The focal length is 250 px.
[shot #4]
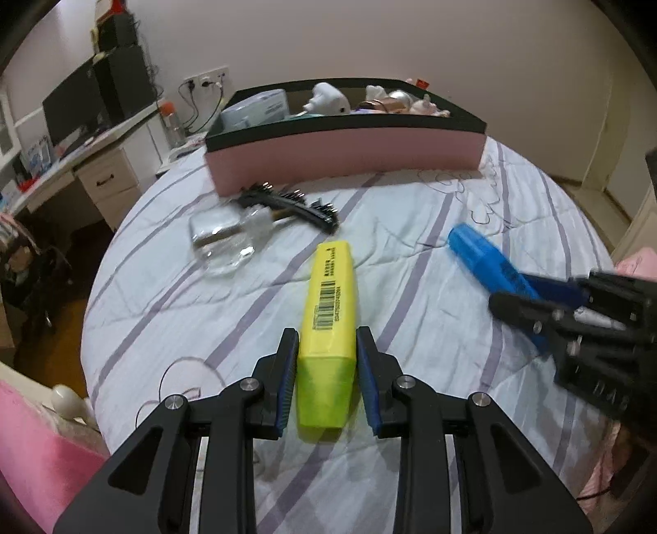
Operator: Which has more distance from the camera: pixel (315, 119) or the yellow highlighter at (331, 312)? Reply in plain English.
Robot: Pixel (315, 119), by depth.
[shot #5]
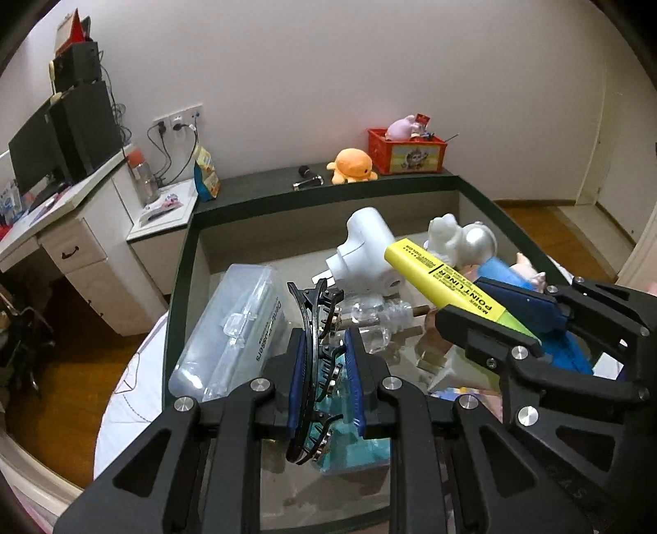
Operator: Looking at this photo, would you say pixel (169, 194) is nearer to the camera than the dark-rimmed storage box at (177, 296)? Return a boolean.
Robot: false
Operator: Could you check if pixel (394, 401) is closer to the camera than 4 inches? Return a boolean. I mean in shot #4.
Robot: true
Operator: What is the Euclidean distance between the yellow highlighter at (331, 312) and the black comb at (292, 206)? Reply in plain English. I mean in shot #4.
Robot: Close to 4 inches.
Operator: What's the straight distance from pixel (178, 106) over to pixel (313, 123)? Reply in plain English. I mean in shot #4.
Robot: Around 53 inches, point to point.
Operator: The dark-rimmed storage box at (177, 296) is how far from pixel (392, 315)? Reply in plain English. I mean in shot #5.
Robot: The distance is about 6 inches.
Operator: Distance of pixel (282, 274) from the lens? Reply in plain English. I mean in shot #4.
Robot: Roughly 6 inches.
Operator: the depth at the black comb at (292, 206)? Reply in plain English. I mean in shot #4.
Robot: The black comb at (292, 206) sits about 7 inches away.
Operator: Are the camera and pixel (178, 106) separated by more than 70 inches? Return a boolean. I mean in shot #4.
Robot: false
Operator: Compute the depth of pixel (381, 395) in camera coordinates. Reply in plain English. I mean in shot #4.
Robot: Depth: 3 inches.
